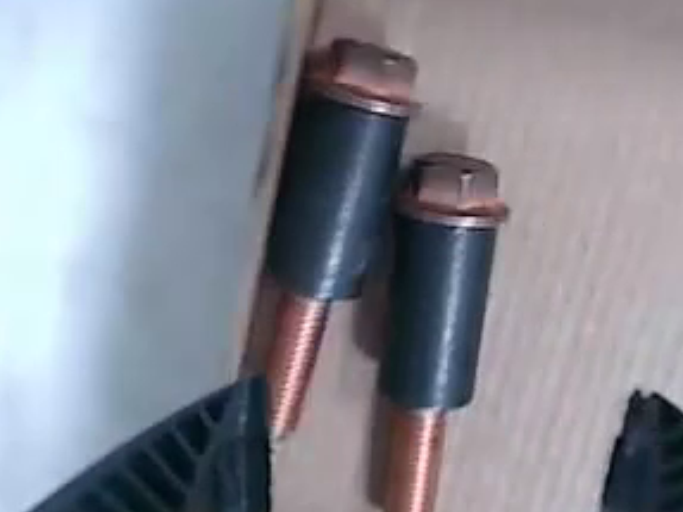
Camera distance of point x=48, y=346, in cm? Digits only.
20.9
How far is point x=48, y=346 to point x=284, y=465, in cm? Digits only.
5.1
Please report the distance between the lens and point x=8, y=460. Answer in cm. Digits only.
21.5
